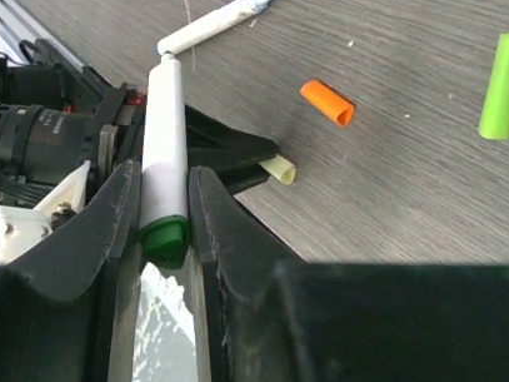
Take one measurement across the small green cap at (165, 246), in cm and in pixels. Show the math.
Real size ≈ 1.1 cm
Edge pixels: (165, 218), (165, 268)
Apparent size = 268 - 218 = 50 px
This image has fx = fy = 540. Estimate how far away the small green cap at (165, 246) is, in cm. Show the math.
Distance from the camera = focal length × real size / apparent size = 540 × 1.1 / 50 = 11.9 cm
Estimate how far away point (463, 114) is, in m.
0.23
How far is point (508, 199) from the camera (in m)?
0.22
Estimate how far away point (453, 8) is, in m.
0.24
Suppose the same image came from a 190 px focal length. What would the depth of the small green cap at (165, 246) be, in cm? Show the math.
Distance from the camera = focal length × real size / apparent size = 190 × 1.1 / 50 = 4.2 cm
